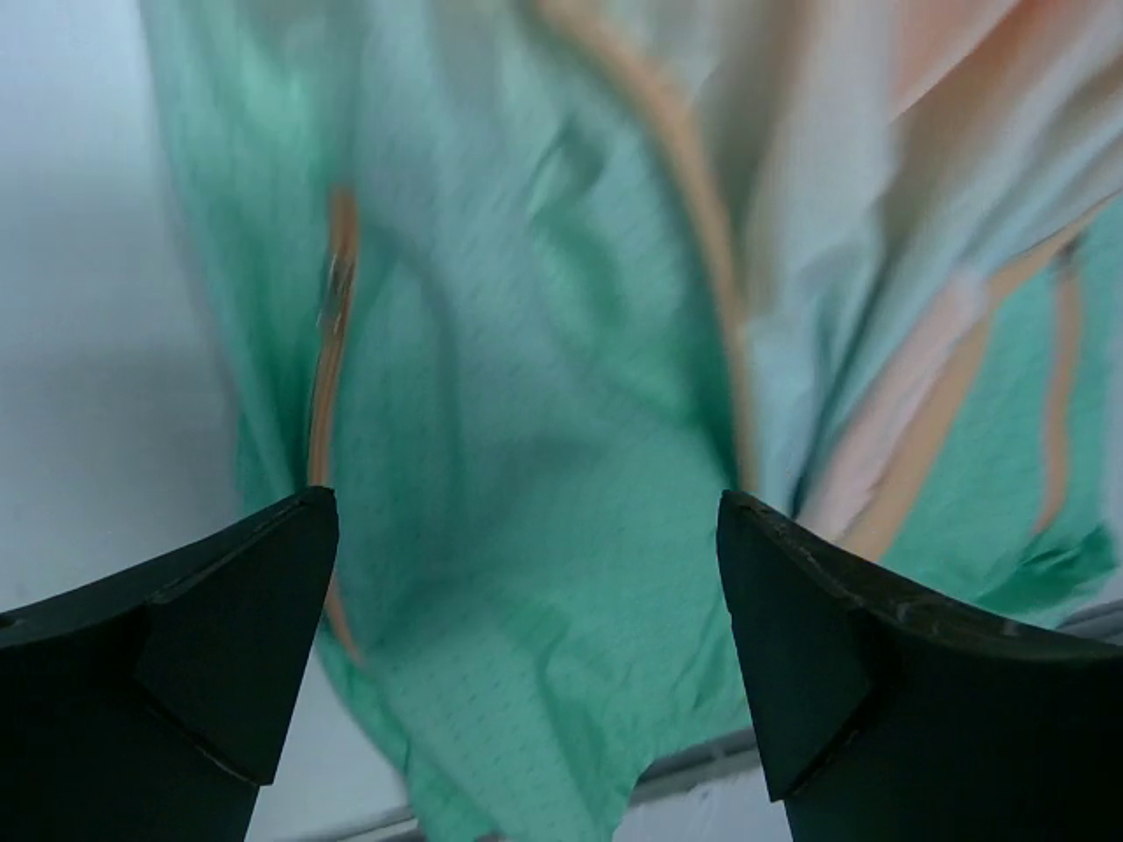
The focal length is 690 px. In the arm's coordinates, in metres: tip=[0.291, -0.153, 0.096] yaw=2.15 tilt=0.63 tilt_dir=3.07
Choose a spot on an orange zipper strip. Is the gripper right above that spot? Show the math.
Orange zipper strip: pixel (702, 200)
Going straight down, the gripper lands at: (436, 398)
Gap right in the picture ~ 0.088 m
Gap up in the picture ~ 0.055 m
Picture right, in the arm's axes = (cos(yaw), sin(yaw)) = (cos(2.15), sin(2.15)) = (-0.547, 0.837)
Picture up, in the arm's axes = (-sin(yaw), cos(yaw)) = (-0.837, -0.547)
Move = gap right * picture right + gap up * picture up = 0.088 * (-0.547, 0.837) + 0.055 * (-0.837, -0.547) = (-0.094, 0.044) m
Goal = tip + move = (0.291, -0.153) + (-0.094, 0.044) = (0.197, -0.109) m
Distance to move = sqrt((-0.094)**2 + 0.044**2) = 0.104 m
Lined up (within 0.02 m)? 0.104 >= 0.02, so no
